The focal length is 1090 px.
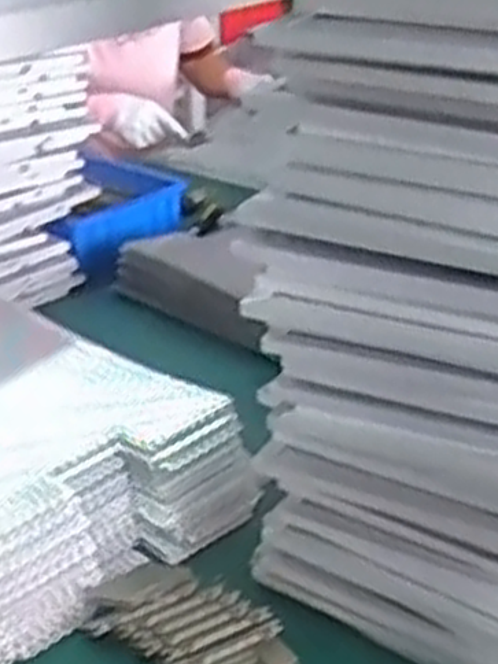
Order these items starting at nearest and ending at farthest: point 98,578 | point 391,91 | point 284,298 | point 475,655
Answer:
point 391,91 → point 284,298 → point 475,655 → point 98,578

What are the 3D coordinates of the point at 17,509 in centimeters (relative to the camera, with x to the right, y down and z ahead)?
(-16.1, 12.4, 76.5)

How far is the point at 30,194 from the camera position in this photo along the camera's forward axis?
4.009 ft

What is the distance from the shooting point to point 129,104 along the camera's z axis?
5.493 ft

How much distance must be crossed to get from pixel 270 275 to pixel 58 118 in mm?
648

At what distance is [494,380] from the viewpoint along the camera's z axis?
0.587 metres

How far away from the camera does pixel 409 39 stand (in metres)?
0.541

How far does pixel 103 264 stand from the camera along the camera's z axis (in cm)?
131.0

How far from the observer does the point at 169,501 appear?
2.789 ft

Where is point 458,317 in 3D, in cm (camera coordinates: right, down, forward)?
(11.4, -0.8, 58.5)

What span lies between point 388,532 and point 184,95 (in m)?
1.464

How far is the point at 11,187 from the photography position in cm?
119.8

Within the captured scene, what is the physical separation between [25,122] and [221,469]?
496 millimetres

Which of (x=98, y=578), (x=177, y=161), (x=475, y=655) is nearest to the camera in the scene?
(x=475, y=655)

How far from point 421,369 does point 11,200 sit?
2.362ft

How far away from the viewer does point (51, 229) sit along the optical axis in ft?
4.314

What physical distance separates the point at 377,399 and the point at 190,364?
659mm

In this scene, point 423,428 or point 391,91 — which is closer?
point 391,91

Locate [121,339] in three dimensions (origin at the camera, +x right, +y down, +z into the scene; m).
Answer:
(-0.150, 0.009, 1.286)

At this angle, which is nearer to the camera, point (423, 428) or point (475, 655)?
point (423, 428)

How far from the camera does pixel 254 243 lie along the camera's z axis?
629mm

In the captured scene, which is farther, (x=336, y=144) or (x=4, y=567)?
(x=4, y=567)

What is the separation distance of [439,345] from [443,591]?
0.670 feet
